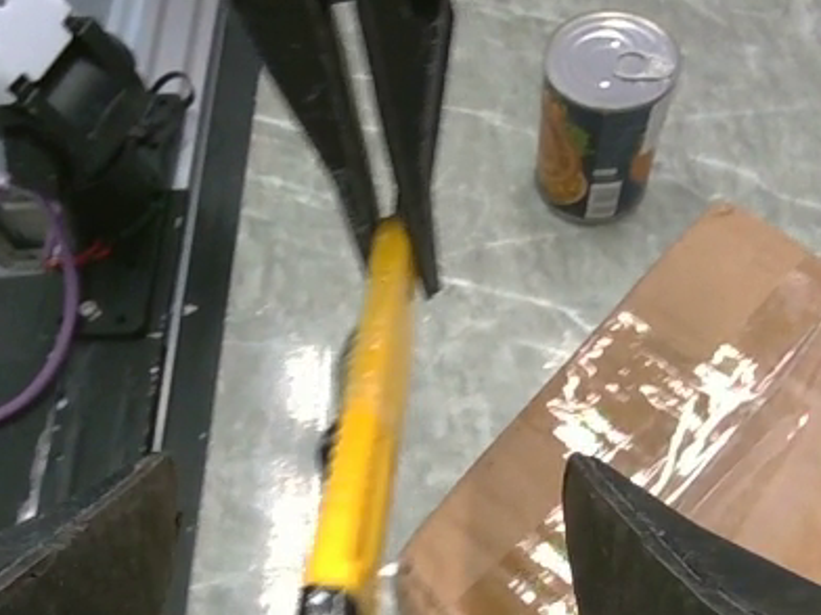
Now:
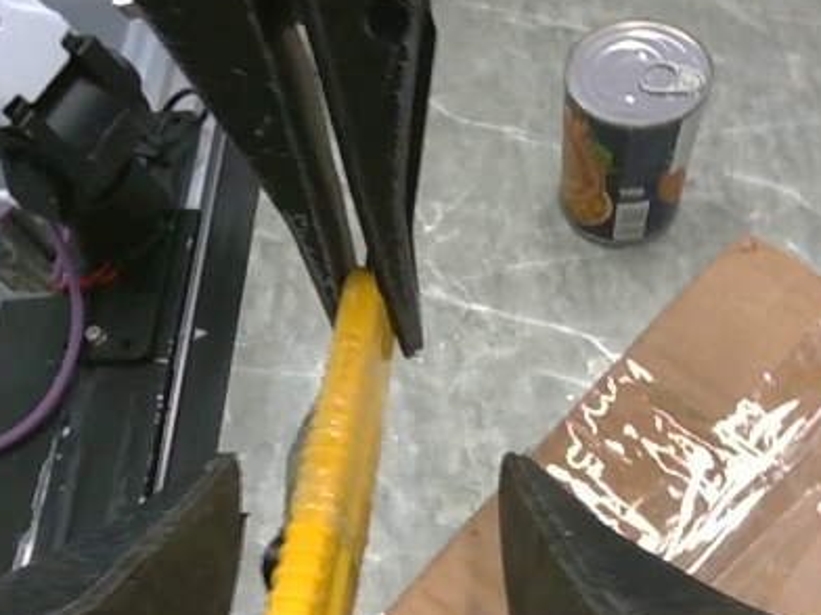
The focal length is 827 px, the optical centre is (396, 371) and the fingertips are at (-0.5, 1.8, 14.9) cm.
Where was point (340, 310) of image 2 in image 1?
[372, 253]
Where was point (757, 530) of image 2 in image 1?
[736, 455]
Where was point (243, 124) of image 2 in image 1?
[297, 91]
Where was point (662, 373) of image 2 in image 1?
[651, 321]
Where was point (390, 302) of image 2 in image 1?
[416, 247]
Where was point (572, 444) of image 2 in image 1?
[572, 386]
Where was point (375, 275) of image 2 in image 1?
[405, 222]
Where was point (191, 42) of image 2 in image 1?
[259, 21]
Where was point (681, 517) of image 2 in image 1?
[672, 445]
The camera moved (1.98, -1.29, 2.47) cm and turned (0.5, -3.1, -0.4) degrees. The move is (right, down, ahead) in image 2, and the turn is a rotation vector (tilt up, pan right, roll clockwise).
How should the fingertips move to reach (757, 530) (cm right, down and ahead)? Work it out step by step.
Match in image 1: (736, 455)
Lens distortion: small
Without the rotation = (736, 455) rotated by (-0.5, 3.1, 0.4) degrees = (789, 467)
Shift in y = 467 - 530 = -63 px
Pixels from centre = 467 - 371 = 96 px
Depth = (focal length * move down - pixels from centre * move ahead) / shift = (827 * (-1.29) - 96 * 2.47) / (-63) = (-1066.83 - 237.12) / (-63) = -1303.95 / (-63) = 20.7 cm
Right of the camera = (x - centre x) * depth / focal length = (757 - 396) * 20.7 / 827 = 9.0 cm
Down from the camera = (y - centre y) * depth / focal length = (530 - 371) * 20.7 / 827 = 4.0 cm
Offset = (right, down, depth) - fingertips = (9.0, 4.0, 20.7) - (-0.5, 1.8, 14.9) = (9.5, 2.2, 5.8) cm
If I closed now, would that point be between the fingertips? no
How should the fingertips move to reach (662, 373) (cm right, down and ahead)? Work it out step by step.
Match in image 1: (651, 321)
Lens distortion: small
Without the rotation = (651, 321) rotated by (-0.5, 3.1, 0.4) degrees = (701, 329)
Shift in y = 329 - 373 = -44 px
Pixels from centre = 329 - 371 = -42 px
Depth = (focal length * move down - pixels from centre * move ahead) / shift = (827 * (-1.29) - (-42) * 2.47) / (-44) = (-1066.83 - (-103.74)) / (-44) = -963.09 / (-44) = 21.9 cm
Right of the camera = (x - centre x) * depth / focal length = (662 - 396) * 21.9 / 827 = 7.0 cm
Down from the camera = (y - centre y) * depth / focal length = (373 - 371) * 21.9 / 827 = 0.1 cm
Offset = (right, down, depth) - fingertips = (7.0, 0.1, 21.9) - (-0.5, 1.8, 14.9) = (7.5, -1.7, 7.0) cm
If I closed now, would that point be between the fingertips? no
